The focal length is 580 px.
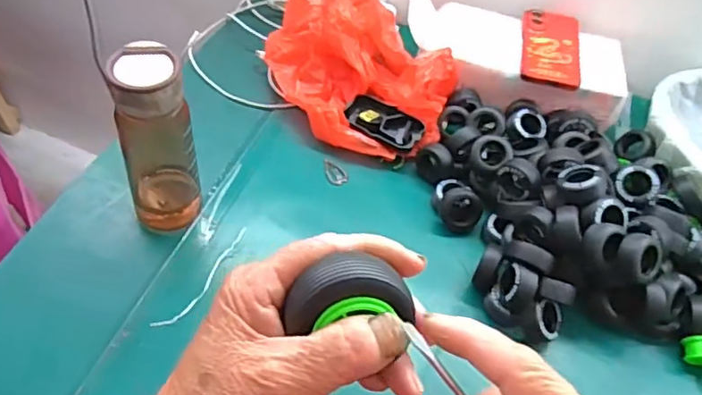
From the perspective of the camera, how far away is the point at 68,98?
70.18 inches

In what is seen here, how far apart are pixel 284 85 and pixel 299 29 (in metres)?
0.08

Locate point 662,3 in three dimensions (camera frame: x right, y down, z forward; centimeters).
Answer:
(45.7, -28.6, 89.6)

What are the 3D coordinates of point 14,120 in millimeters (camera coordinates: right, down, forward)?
(-995, -229, 1652)

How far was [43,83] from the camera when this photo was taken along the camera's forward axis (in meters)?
1.70

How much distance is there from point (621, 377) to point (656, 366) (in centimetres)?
3.9

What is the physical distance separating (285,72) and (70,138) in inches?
50.93

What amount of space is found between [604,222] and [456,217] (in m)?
0.16

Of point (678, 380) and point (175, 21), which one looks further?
point (175, 21)

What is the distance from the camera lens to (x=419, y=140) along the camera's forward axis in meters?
0.77

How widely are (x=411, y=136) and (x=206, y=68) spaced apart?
324mm

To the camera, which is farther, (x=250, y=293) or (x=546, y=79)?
(x=546, y=79)

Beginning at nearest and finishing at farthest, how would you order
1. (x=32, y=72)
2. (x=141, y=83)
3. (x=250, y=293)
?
(x=250, y=293), (x=141, y=83), (x=32, y=72)

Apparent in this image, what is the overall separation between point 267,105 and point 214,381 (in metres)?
0.65

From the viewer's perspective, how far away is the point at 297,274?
223 millimetres

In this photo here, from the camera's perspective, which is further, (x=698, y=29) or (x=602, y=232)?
(x=698, y=29)

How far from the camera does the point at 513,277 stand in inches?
24.14

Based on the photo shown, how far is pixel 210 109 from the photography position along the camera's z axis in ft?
2.62

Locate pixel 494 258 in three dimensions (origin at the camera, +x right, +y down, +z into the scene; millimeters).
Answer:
(155, 67, 641)

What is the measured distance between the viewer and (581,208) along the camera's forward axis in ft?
2.11

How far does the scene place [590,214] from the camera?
635 millimetres

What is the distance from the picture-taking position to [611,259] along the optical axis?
60.1 centimetres

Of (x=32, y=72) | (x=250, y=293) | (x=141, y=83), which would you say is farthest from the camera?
(x=32, y=72)
